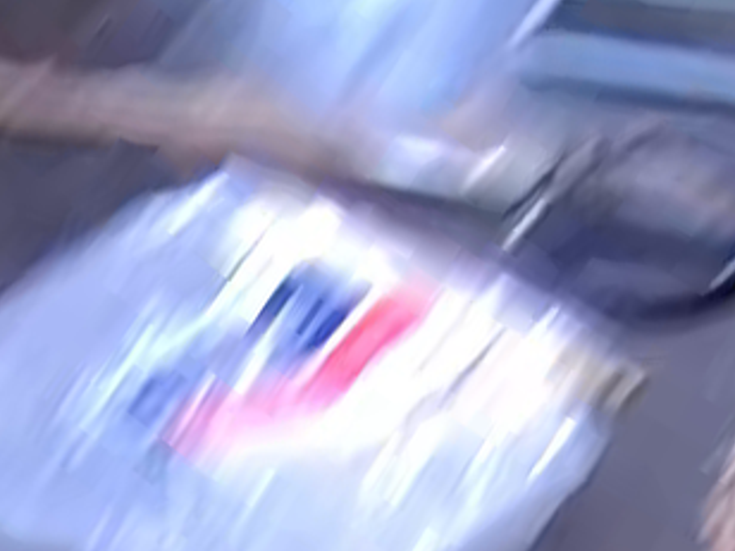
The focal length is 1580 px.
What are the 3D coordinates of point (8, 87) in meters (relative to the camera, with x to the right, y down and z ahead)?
(-0.177, -0.093, 0.770)

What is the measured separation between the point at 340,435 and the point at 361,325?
0.210 ft

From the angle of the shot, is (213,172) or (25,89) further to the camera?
(25,89)

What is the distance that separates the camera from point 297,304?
1.953 ft

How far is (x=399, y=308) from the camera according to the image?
57.8 centimetres

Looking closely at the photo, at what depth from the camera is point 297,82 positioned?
1021 mm

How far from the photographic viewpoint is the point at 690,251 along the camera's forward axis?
2.040ft

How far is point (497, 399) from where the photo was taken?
53.3 cm

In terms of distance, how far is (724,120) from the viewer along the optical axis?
717mm

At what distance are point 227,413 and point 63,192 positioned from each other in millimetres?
202

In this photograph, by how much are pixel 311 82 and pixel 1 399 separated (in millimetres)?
462

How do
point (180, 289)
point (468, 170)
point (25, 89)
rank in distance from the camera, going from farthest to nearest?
point (25, 89) > point (468, 170) > point (180, 289)

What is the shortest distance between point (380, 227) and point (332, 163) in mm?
72

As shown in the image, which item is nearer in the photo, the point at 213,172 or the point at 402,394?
the point at 402,394

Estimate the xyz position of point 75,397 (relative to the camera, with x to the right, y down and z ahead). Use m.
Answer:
(-0.107, 0.044, 0.575)

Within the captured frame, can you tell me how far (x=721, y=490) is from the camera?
1.755 feet

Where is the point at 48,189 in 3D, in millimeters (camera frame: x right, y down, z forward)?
(-143, -39, 705)

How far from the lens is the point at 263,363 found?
22.42 inches

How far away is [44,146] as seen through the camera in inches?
29.00

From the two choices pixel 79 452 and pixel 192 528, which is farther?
pixel 79 452

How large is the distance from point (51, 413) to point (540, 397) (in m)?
0.178

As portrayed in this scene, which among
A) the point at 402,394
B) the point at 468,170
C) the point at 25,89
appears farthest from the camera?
the point at 25,89

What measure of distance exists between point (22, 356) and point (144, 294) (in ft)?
0.173
